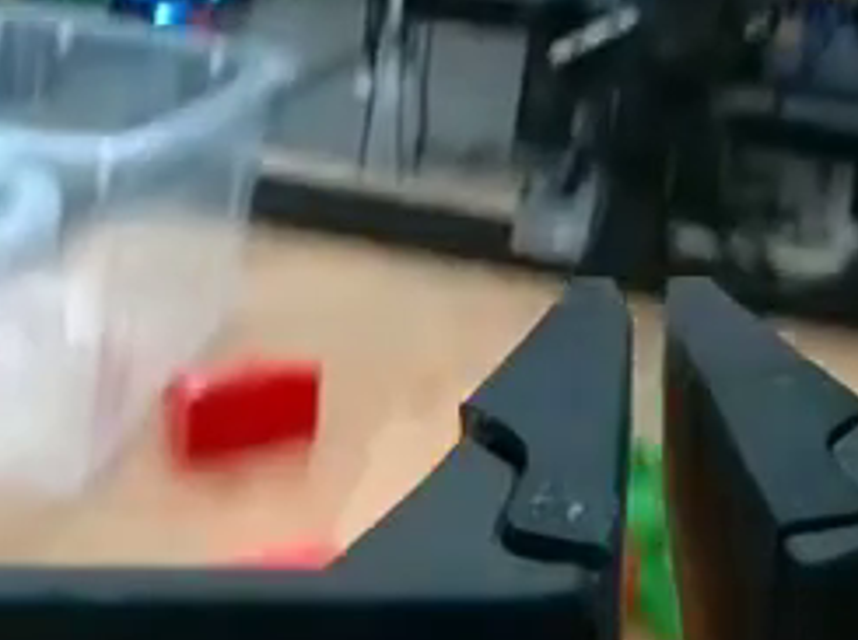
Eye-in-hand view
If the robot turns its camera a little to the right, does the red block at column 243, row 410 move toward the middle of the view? no
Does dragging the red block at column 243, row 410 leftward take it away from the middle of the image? yes
